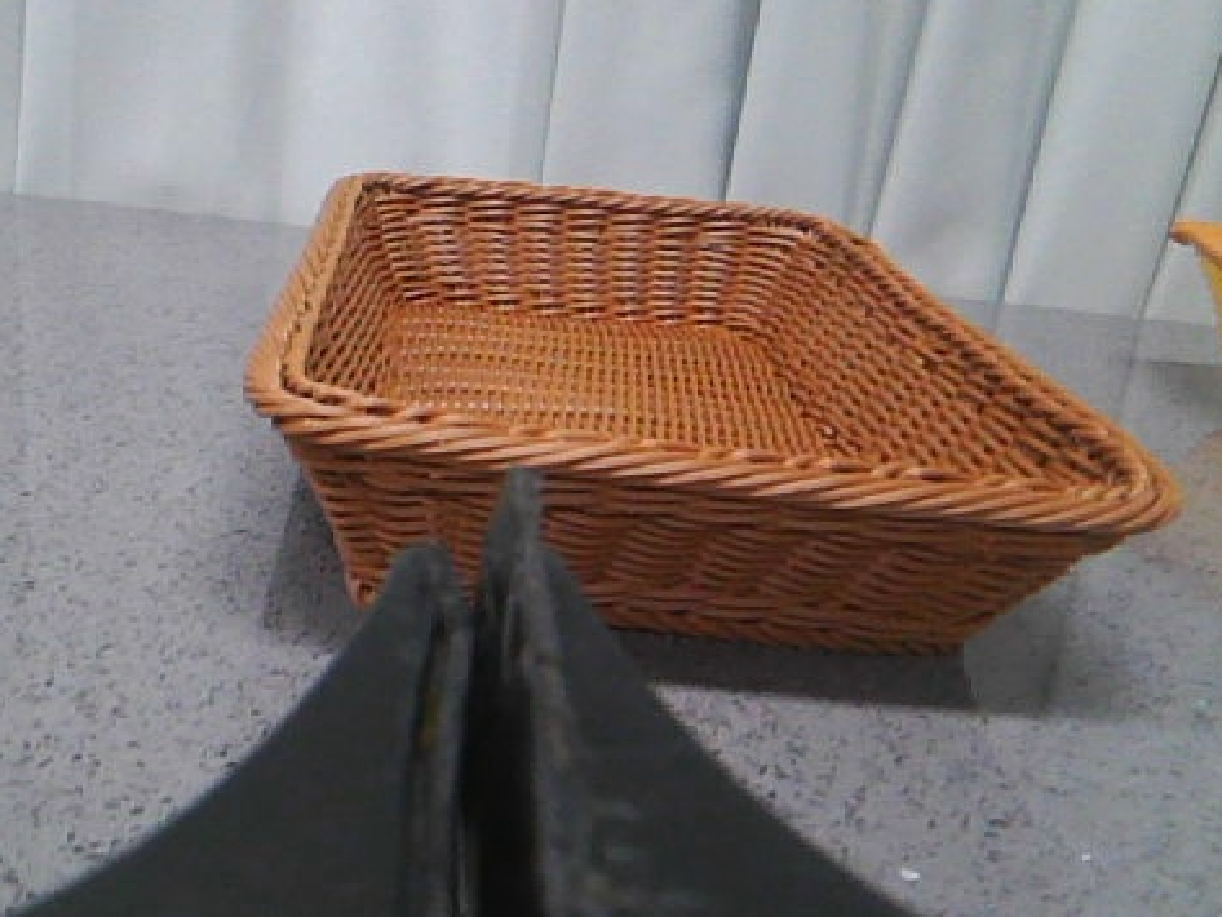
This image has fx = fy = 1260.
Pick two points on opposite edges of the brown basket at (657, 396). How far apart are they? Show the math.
Actual size ≈ 24.0 cm
Edges: (248, 372), (1156, 463)
Apparent size = √((1156 − 248)² + (463 − 372)²) = 913 px
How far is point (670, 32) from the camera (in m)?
0.753
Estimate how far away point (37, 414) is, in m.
0.454
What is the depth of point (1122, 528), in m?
0.306
